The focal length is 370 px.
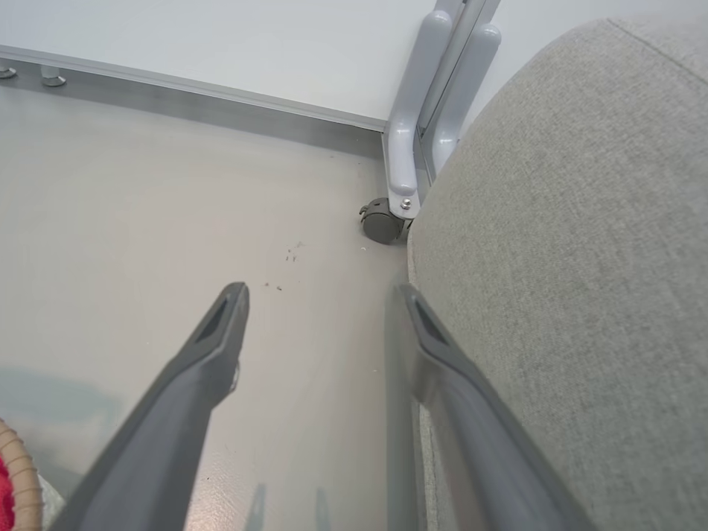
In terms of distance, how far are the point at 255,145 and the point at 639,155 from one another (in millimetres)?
527

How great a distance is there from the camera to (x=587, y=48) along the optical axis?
0.723 feet

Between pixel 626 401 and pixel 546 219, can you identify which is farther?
pixel 546 219

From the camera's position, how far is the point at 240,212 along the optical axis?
48.1 cm

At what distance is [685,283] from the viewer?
12.7cm

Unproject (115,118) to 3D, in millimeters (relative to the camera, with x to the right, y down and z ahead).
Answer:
(-384, -237, 538)

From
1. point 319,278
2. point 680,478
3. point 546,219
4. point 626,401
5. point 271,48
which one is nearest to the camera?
point 680,478

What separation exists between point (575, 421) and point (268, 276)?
0.34 metres

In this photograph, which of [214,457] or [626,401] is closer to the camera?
[626,401]

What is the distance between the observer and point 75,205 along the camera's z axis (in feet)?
1.37

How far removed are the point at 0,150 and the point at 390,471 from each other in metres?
0.64

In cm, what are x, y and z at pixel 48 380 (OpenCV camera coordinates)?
(-27.6, 10.5, 29.4)

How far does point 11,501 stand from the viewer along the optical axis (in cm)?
14.4

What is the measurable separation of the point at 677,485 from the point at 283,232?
42.6 cm

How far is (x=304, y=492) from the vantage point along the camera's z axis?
0.30 m

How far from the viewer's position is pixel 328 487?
311 millimetres

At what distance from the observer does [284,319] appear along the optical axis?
1.307ft
